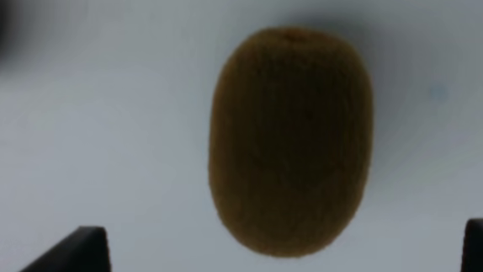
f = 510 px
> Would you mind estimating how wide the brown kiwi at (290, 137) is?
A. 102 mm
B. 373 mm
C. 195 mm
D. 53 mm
D
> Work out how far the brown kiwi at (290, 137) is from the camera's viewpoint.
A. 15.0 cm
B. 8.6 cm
A
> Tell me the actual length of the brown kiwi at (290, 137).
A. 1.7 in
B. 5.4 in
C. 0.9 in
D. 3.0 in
D
